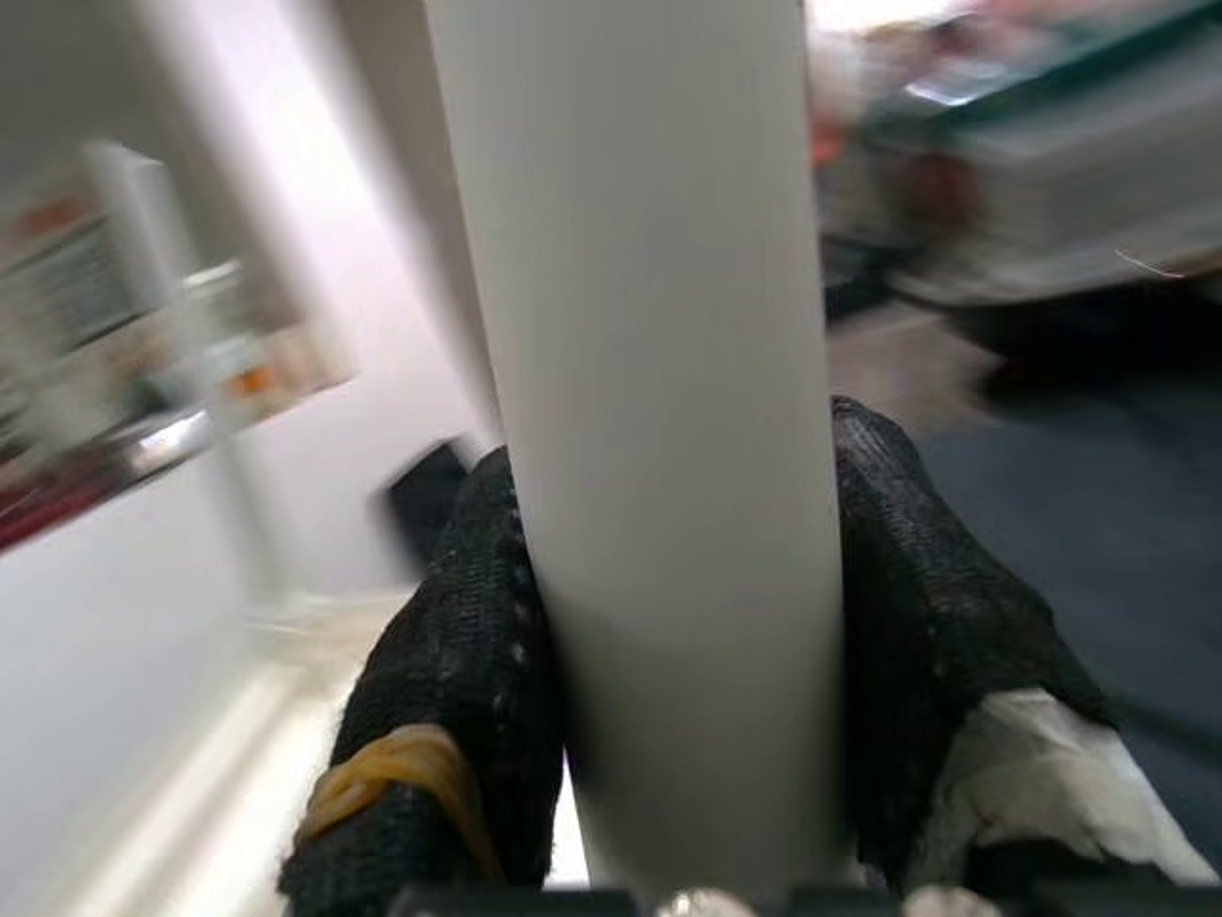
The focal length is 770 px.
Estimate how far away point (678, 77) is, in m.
0.054
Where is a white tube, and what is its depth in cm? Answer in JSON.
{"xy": [631, 132], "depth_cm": 5.5}
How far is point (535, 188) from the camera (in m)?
0.057
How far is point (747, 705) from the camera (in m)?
0.064
